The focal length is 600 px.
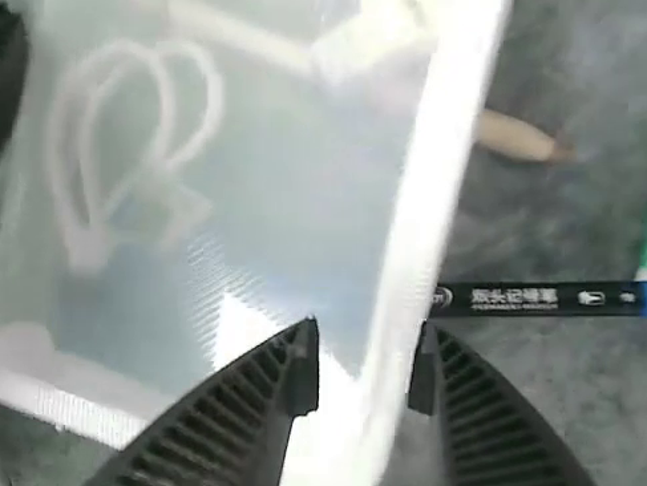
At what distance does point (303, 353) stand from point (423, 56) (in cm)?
10.9

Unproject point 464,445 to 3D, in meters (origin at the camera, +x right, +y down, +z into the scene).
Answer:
(0.022, 0.032, 0.093)

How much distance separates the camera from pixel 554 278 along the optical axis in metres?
0.19

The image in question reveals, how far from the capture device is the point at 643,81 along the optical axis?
0.581 ft

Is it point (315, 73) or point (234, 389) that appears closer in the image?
point (234, 389)

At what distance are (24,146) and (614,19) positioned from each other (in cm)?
19.5

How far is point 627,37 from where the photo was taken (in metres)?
0.18

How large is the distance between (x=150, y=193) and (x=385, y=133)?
0.267 feet

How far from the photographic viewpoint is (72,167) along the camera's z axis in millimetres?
209

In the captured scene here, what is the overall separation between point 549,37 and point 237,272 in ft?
0.41

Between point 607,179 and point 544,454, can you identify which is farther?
point 607,179

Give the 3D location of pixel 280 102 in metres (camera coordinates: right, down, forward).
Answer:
(-0.014, -0.045, 0.194)

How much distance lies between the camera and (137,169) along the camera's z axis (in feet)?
0.68

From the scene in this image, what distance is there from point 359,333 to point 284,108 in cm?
7.8

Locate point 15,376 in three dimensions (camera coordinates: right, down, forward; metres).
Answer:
(-0.106, 0.046, 0.215)

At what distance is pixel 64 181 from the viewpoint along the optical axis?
0.691ft

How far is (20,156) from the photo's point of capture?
0.21 metres

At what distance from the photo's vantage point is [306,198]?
0.20 metres

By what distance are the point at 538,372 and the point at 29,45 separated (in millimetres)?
197

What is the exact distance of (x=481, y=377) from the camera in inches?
4.34
